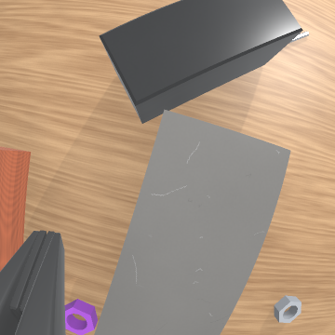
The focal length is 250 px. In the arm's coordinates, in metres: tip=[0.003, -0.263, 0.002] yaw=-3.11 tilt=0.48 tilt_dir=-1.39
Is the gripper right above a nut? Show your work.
Nut: at (77, 323)
Where the gripper would land: (84, 213)
Gap right in the image: about -0.007 m
Gap up in the image: about -0.072 m
Image right, in the arm's axes = (cos(yaw), sin(yaw)) = (cos(-3.11), sin(-3.11)) = (-1.000, -0.032)
Image up, in the arm's axes = (-sin(yaw), cos(yaw)) = (0.032, -1.000)
Move = gap right * image right + gap up * image up = -0.007 * (-1.000, -0.032) + (-0.072) * (0.032, -1.000) = (0.005, 0.072) m
New position = tip + move = (0.003, -0.263) + (0.005, 0.072) = (0.008, -0.191) m
Distance to move = sqrt(0.005^2 + 0.072^2) = 0.072 m
Lined up (within 0.02 m)? 0.072 >= 0.02, so no
